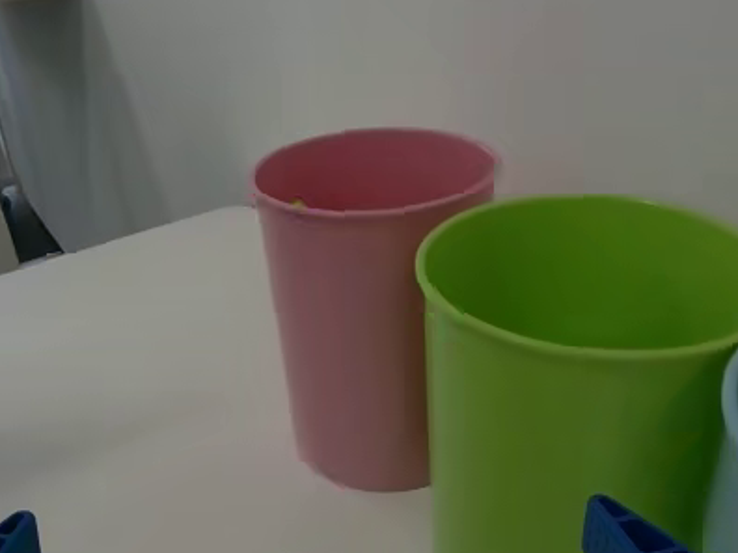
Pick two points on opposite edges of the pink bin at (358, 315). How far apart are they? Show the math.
Real span ≈ 25.9 cm
Opposite edges: (309, 466), (385, 130)
Span in the image = √((385 − 309)² + (466 − 130)²) = 344 px
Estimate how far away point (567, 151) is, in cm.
53.1
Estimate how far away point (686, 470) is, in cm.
30.8
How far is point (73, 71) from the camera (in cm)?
172.6
